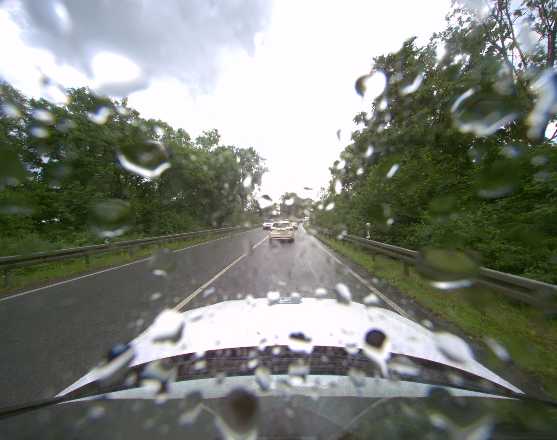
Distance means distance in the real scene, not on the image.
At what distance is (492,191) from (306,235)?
1449 centimetres

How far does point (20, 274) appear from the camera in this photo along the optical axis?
6.51 m

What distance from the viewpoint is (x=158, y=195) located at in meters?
18.0

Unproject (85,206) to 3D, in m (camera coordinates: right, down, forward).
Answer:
(-9.94, -0.61, 10.54)

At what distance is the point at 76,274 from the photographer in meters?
6.22

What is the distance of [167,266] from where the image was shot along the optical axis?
694 centimetres

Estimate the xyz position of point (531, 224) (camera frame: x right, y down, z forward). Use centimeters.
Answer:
(508, 11, 426)

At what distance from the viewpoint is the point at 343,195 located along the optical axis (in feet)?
66.6

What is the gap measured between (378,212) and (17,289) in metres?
11.3

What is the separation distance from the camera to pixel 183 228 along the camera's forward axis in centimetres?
1763

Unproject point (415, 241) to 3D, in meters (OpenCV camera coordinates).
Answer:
(4.91, 0.83, 7.68)

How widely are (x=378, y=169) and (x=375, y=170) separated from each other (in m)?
0.46

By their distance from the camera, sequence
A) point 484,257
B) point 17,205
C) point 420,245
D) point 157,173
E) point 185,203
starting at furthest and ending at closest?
point 185,203
point 157,173
point 17,205
point 420,245
point 484,257

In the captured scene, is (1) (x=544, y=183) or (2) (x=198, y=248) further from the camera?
(2) (x=198, y=248)

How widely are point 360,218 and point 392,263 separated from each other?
4359 millimetres

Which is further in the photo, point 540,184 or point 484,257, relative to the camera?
point 484,257

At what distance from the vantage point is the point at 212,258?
839 centimetres

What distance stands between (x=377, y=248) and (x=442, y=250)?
166 centimetres

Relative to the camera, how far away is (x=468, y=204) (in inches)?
314

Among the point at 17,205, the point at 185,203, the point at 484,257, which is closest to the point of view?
the point at 484,257

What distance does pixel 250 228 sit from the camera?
3438cm

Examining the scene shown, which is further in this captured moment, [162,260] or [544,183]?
[162,260]

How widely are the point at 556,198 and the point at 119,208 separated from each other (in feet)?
52.5
